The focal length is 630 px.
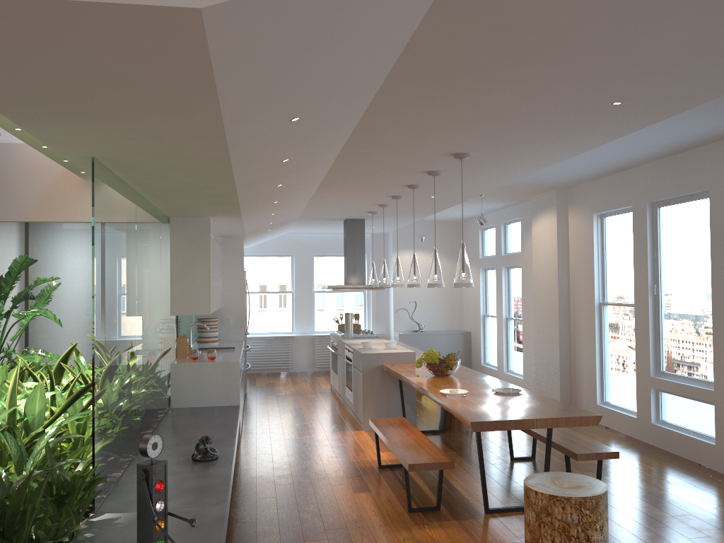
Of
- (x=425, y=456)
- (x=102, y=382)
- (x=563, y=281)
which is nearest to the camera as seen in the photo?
(x=102, y=382)

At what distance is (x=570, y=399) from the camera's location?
24.8 ft

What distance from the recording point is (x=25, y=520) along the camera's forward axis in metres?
2.47

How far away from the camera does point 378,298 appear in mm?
11673

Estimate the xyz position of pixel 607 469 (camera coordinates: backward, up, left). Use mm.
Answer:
(-5249, -1654, -2057)

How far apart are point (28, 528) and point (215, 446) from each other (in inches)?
85.9

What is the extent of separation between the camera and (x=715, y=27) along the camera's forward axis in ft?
7.84

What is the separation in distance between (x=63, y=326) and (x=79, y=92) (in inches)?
199

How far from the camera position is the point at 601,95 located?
3.23m

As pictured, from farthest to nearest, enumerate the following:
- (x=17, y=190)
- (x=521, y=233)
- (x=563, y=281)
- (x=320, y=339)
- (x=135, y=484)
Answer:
(x=320, y=339)
(x=521, y=233)
(x=563, y=281)
(x=17, y=190)
(x=135, y=484)

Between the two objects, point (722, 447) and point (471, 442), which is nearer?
point (722, 447)

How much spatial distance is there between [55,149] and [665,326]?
533 centimetres

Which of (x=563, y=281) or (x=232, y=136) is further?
(x=563, y=281)

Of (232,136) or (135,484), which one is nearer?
(232,136)

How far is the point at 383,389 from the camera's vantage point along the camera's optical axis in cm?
678

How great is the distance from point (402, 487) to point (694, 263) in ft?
10.6

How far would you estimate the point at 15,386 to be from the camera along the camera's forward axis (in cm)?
355

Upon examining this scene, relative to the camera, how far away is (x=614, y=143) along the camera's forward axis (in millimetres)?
5152

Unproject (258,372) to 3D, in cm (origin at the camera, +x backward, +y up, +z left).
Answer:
(-1136, -184, 188)

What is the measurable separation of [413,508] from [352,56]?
312 centimetres

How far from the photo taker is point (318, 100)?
2887 mm

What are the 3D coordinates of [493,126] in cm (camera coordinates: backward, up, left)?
(-385, 89, -81)

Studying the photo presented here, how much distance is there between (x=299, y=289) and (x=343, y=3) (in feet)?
32.0
